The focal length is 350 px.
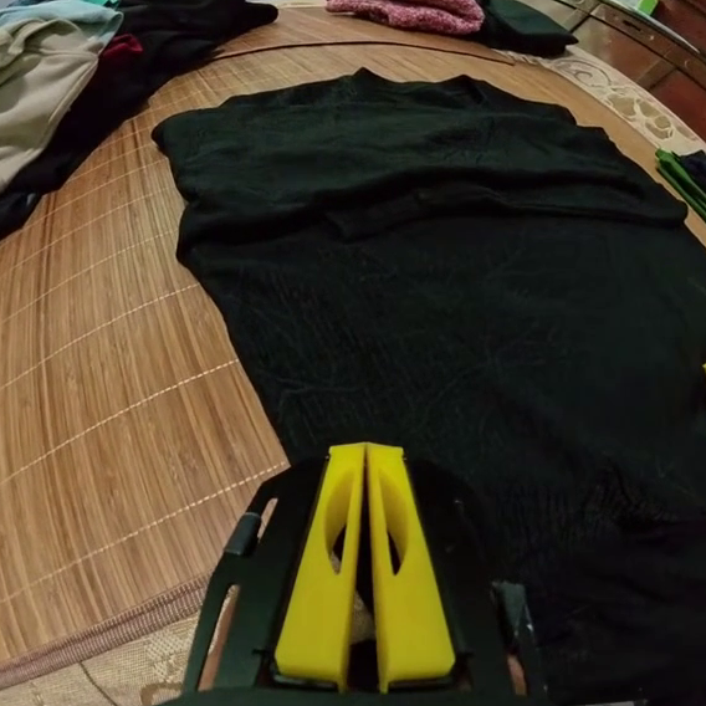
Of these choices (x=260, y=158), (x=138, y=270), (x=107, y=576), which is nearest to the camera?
(x=107, y=576)

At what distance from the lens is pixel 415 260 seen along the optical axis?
25.6 cm

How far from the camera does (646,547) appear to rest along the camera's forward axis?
165mm

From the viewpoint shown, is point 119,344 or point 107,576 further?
point 119,344

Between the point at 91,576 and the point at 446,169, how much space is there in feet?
1.280

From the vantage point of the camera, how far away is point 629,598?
0.149 meters

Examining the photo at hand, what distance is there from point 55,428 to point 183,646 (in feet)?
0.534

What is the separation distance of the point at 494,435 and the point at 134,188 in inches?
15.73

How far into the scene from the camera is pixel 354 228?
26.4 cm

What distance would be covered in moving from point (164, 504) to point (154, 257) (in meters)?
0.195

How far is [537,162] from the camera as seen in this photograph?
0.358 m

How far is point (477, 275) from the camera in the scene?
255mm

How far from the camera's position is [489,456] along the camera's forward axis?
0.188 m

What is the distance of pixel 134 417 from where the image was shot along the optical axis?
7.47 inches

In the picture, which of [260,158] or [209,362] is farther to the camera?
[260,158]

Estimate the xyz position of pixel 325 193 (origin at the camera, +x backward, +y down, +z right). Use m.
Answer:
(-0.267, -0.126, -0.021)

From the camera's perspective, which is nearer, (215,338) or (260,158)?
(215,338)

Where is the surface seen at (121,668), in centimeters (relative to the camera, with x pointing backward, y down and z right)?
(-11.3, 16.2, -13.6)

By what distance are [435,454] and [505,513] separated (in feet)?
0.178

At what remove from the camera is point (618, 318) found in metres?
0.258

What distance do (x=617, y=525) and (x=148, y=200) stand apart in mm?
471

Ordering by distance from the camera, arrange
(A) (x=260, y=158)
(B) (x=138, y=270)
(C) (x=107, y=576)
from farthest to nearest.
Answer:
(A) (x=260, y=158) → (B) (x=138, y=270) → (C) (x=107, y=576)

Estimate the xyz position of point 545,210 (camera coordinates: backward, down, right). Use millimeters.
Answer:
(-308, -149, 181)
